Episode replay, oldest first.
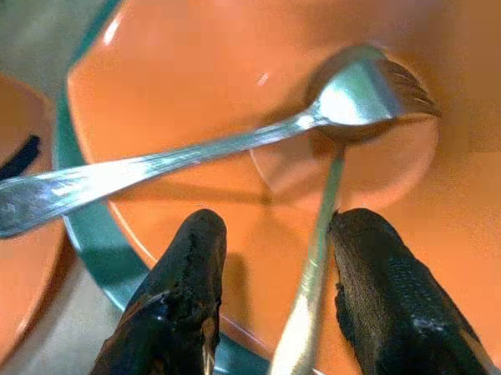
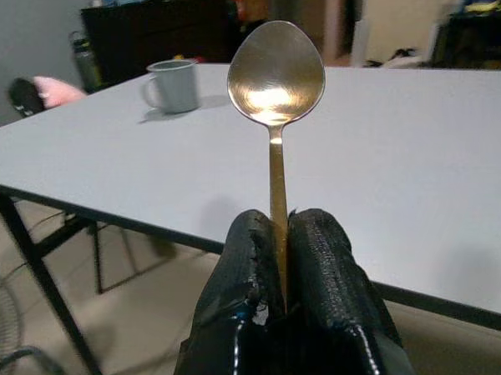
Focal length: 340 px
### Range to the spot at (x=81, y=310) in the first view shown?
Estimated at 185 millimetres.

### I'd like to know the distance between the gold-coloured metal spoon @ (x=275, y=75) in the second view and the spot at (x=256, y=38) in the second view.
My estimate is 19 millimetres.

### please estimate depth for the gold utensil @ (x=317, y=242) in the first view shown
It's about 110 millimetres away.

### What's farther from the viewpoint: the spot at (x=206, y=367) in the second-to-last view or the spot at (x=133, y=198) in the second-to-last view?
The spot at (x=133, y=198) in the second-to-last view sits farther back.

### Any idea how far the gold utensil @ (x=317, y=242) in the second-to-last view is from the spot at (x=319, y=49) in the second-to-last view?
Close to 99 millimetres.

